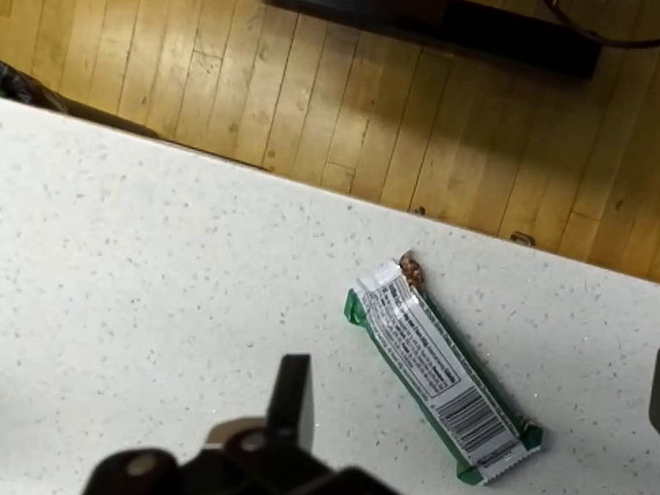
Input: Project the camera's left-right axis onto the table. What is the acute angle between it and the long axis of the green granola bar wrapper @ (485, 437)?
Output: 54 deg
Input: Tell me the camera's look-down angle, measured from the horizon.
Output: 82 deg
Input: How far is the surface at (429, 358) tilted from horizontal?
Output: 1 deg
